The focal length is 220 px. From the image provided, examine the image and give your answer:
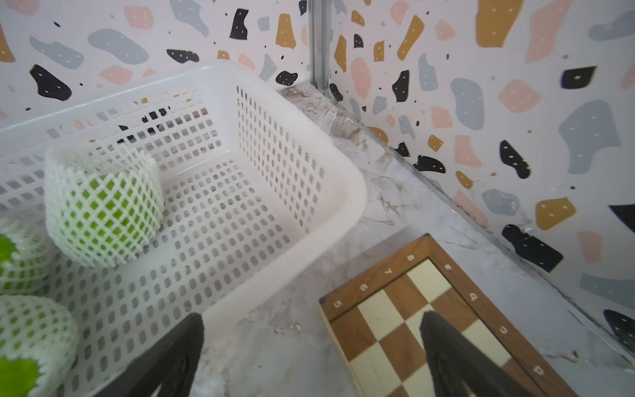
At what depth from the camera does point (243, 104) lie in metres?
0.255

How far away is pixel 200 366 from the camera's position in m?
0.180

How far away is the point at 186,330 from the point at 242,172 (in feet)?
0.754

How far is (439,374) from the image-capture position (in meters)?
0.084

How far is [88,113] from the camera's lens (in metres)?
0.219

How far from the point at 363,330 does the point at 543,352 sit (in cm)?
14.7

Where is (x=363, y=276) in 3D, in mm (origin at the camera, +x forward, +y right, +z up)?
(189, 43, -63)

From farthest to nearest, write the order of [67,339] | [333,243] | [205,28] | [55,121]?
[205,28], [55,121], [67,339], [333,243]

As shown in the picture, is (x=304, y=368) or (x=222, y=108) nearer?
(x=304, y=368)

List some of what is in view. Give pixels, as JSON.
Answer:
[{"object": "white diamond-mesh foam nets", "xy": [103, 209]}]

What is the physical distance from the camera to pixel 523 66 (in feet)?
0.698

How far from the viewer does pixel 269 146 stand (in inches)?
9.48

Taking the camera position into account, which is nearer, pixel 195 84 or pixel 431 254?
pixel 431 254

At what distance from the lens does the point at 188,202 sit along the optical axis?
26.8 centimetres

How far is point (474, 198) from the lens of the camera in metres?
0.298

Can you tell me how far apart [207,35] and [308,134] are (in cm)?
29.7

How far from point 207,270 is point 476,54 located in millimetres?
355

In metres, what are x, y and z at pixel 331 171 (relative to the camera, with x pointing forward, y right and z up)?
(0.161, 0.013, 0.017)
